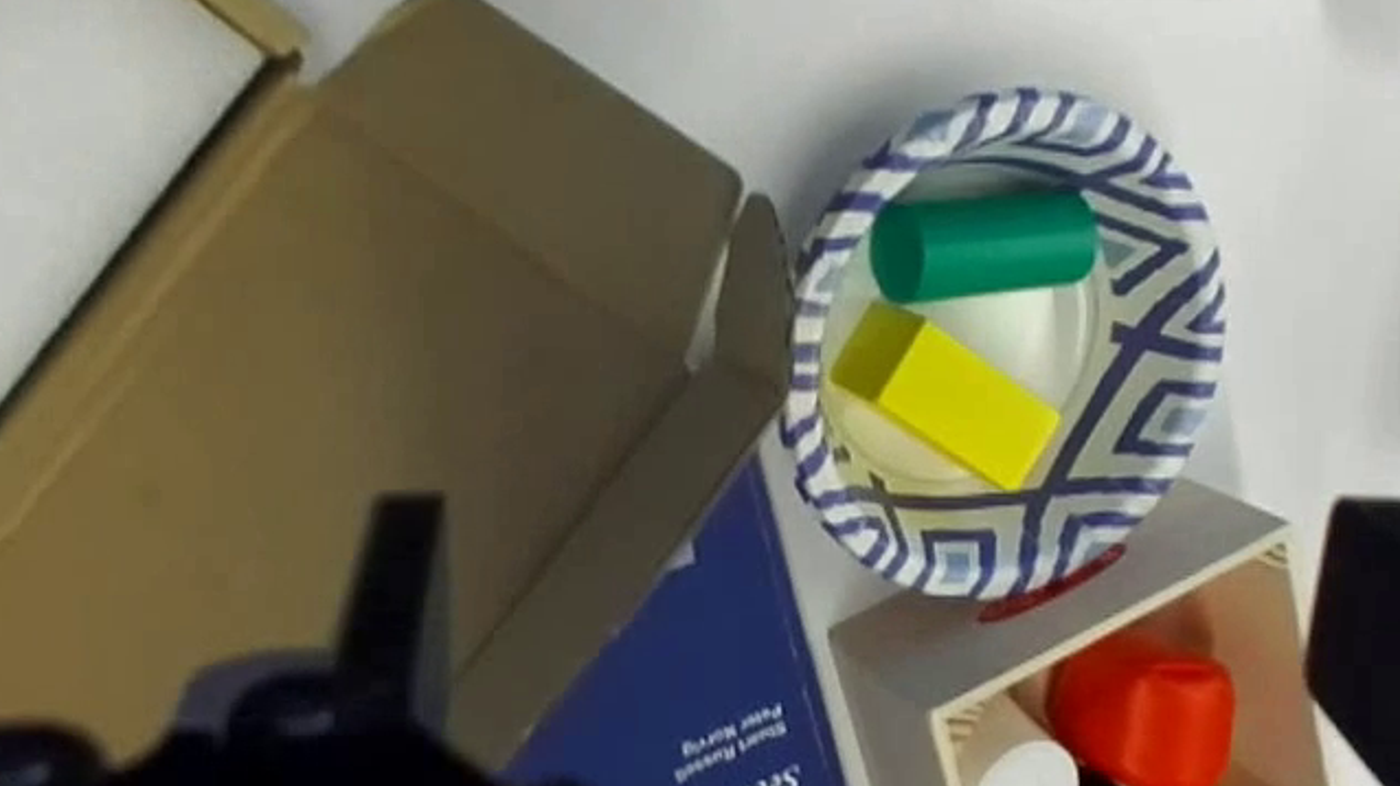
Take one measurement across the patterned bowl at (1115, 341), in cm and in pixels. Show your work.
Physical span: about 15.2 cm
Edge pixels: (977, 596), (1037, 91)
Span in pixels = sqrt((1037 - 977)^2 + (596 - 91)^2) = 509 px
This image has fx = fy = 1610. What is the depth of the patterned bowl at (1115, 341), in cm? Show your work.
Distance = focal length * physical span / span in pixels = 1610 * 15.2 / 509 = 48.1 cm
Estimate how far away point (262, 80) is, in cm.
41.4
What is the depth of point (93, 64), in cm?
39.6
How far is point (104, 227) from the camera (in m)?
0.404
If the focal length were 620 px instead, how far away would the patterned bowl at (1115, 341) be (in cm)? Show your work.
Distance = focal length * physical span / span in pixels = 620 * 15.2 / 509 = 18.5 cm
